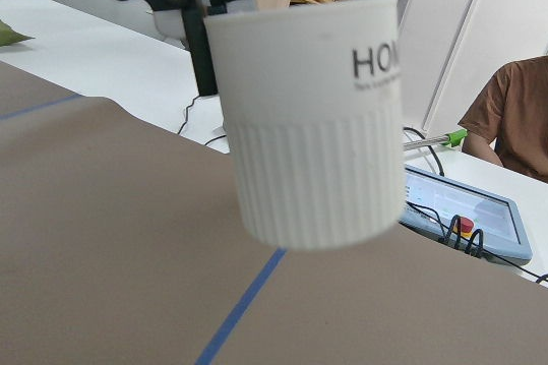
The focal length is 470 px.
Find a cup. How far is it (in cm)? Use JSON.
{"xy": [308, 74], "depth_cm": 20.2}
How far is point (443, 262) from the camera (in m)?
0.564
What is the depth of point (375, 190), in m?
0.230
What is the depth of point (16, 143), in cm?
54.2
